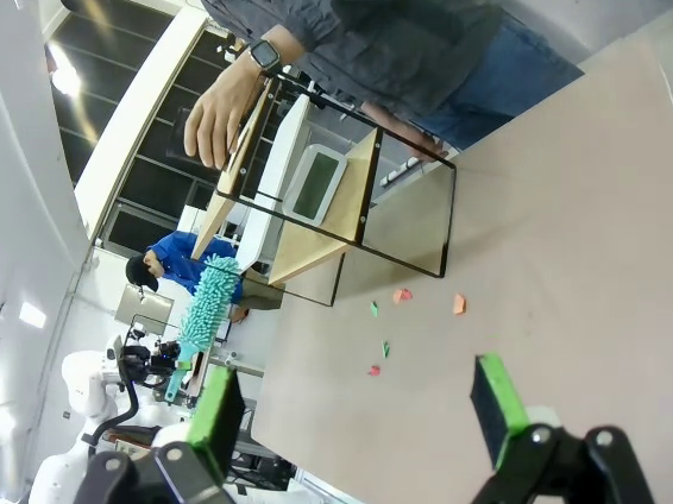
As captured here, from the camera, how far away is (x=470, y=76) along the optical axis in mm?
718

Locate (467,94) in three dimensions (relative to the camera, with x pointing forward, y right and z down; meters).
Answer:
(0.755, 0.252, -0.301)

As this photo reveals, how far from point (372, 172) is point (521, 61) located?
373 millimetres

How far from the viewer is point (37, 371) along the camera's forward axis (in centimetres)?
414.2

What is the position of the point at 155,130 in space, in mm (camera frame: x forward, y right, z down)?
(4905, -2283, -1536)

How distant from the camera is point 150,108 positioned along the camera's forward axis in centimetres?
480.0

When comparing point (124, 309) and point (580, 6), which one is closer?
point (580, 6)

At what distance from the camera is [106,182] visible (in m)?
4.535

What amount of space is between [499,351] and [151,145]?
526.2cm

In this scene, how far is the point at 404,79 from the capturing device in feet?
2.410

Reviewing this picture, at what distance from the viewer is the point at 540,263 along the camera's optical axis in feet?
1.547

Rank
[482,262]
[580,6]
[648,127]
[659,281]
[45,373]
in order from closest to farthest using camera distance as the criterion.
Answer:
[659,281]
[648,127]
[482,262]
[580,6]
[45,373]

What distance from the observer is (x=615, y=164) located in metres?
0.403

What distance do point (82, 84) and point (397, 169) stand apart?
4487mm

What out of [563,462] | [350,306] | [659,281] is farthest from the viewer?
[350,306]

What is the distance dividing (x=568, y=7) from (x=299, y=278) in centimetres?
188.8

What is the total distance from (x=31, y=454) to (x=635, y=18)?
7.054 metres

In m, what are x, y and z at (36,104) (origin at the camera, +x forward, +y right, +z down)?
(2.233, -2.005, -0.989)

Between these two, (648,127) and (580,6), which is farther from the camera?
(580,6)

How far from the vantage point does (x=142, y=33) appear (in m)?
4.864

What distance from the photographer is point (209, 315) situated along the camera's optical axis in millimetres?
1059

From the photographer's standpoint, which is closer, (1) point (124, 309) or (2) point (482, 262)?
(2) point (482, 262)

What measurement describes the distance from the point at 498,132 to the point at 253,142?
14.81 inches
